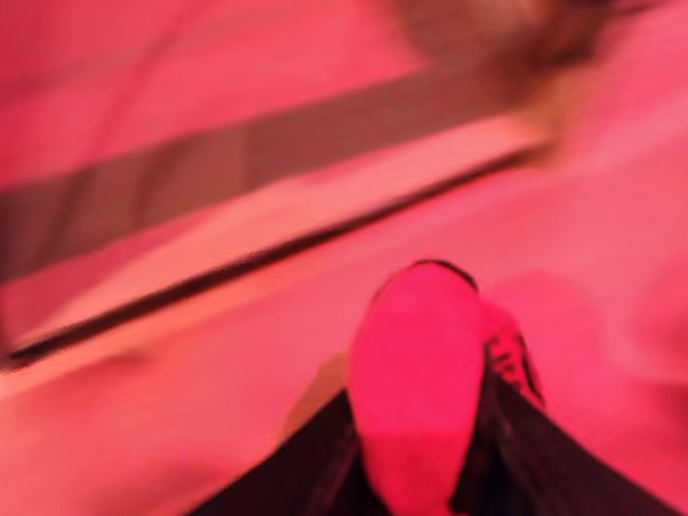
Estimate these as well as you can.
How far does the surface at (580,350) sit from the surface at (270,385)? About 7.6 centimetres.
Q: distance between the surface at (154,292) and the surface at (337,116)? They're about 7.0 centimetres apart.
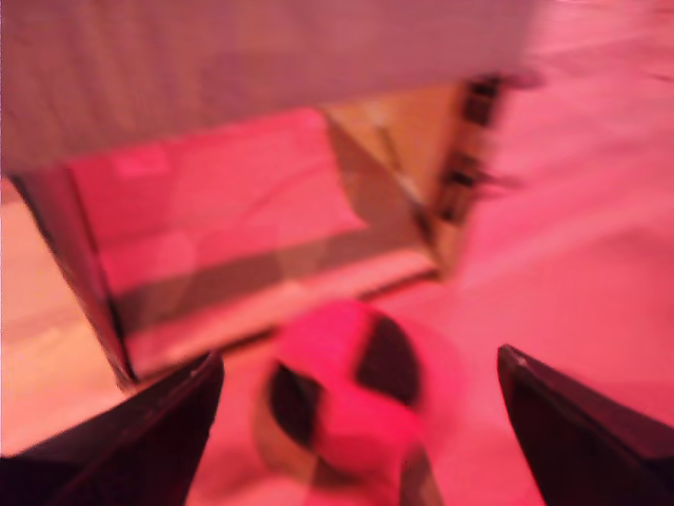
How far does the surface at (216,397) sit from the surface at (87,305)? About 5.0 centimetres.
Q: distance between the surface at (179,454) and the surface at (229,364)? They're about 9.0 centimetres apart.
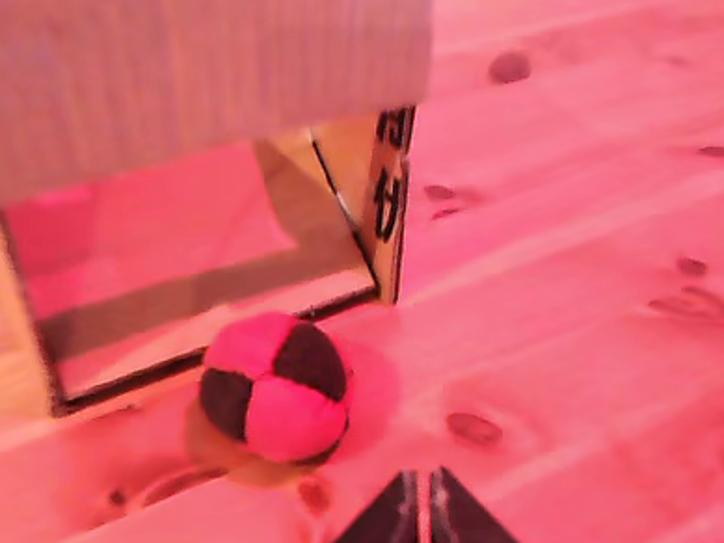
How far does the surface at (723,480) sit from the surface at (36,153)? About 26.3 centimetres.
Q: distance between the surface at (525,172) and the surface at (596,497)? They're about 20.2 centimetres apart.
